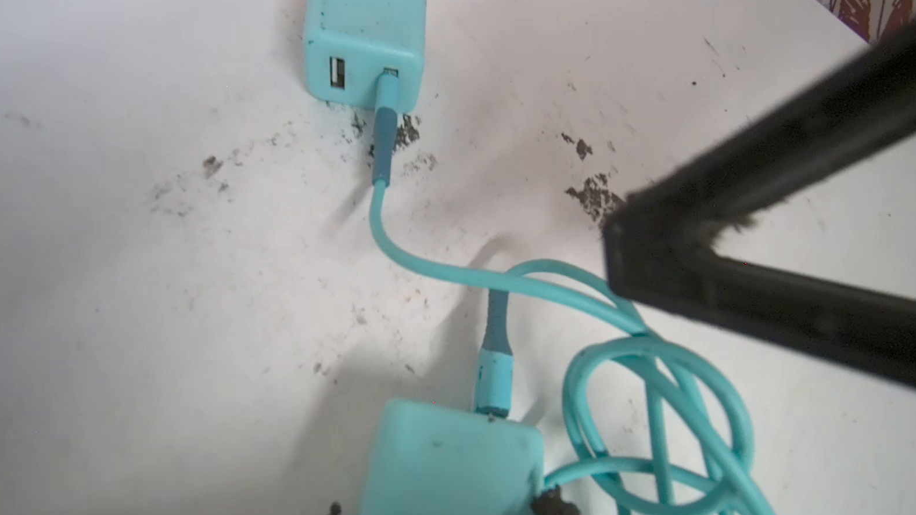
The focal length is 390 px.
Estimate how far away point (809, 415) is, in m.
0.145
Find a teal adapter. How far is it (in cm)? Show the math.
Pixel: (365, 11)
Endpoints: (303, 38), (424, 41)
Span in the image = √((424 − 303)² + (41 − 38)²) = 121 px
Real span ≈ 3.9 cm
Depth = focal length × real span ÷ span in the image = 390 × 3.9 ÷ 121 = 12.6 cm
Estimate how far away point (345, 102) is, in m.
0.143
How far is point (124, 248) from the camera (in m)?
0.111
